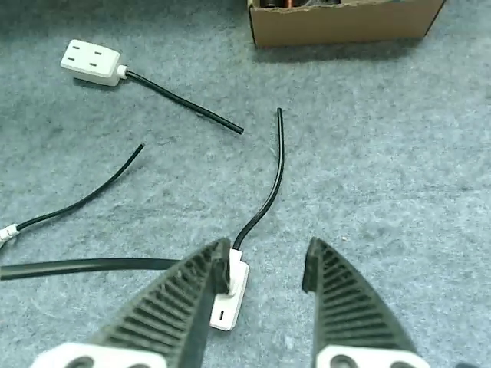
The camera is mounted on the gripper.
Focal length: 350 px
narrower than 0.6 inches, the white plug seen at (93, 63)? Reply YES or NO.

NO

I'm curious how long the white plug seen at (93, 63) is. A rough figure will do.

2 inches

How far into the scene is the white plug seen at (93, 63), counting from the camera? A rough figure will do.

12 inches

